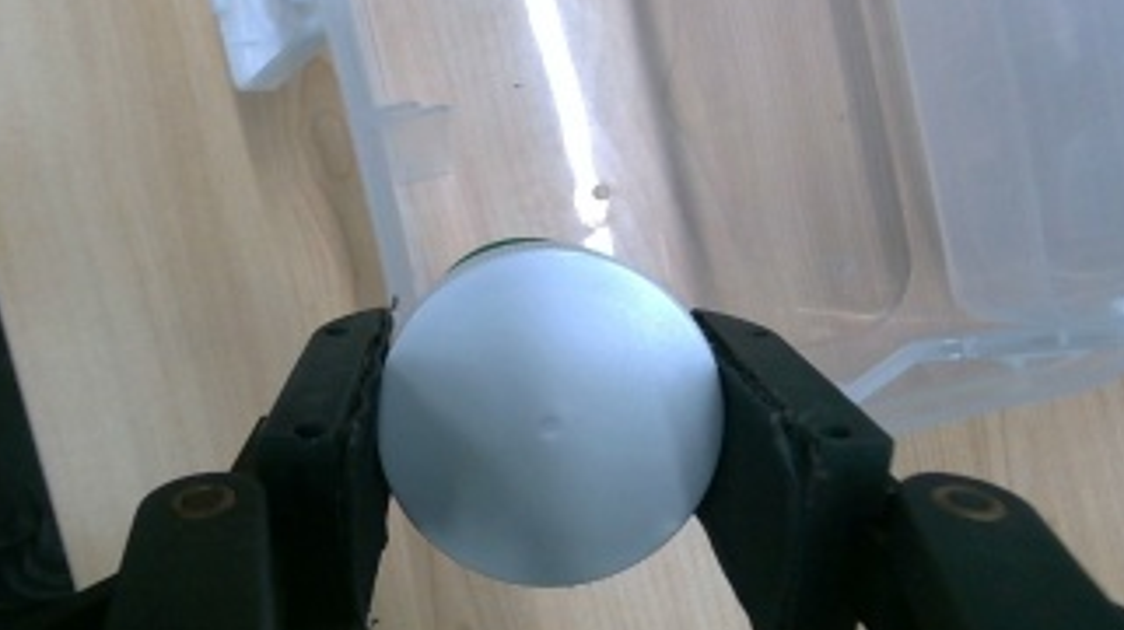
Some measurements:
Can I get the width of the white disc at (551, 400), in mm?
About 38 mm.
Need depth of the white disc at (551, 400) from the camera. [mm]
About 84 mm.
